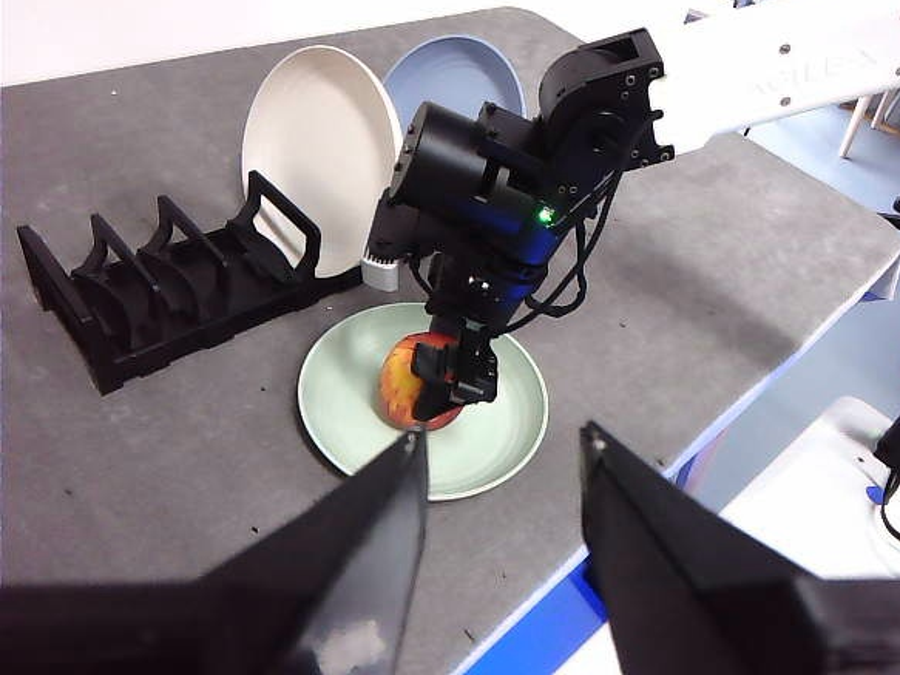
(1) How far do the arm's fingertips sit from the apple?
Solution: around 39.6 cm
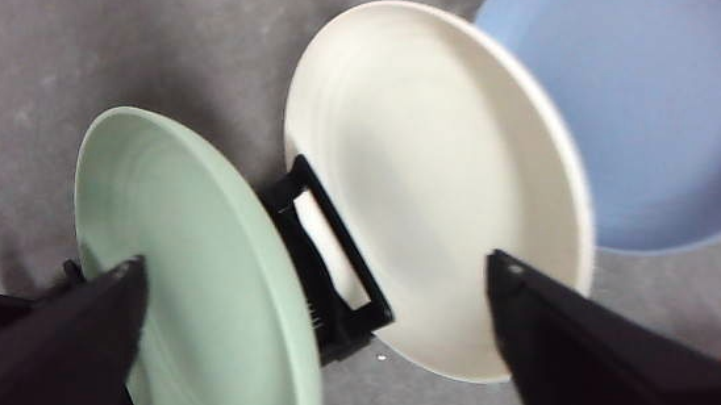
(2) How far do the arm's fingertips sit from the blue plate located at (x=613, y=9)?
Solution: around 32.7 cm
